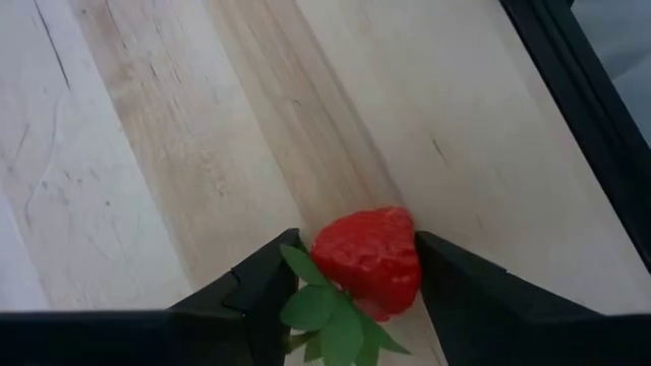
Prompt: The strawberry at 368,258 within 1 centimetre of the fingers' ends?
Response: no

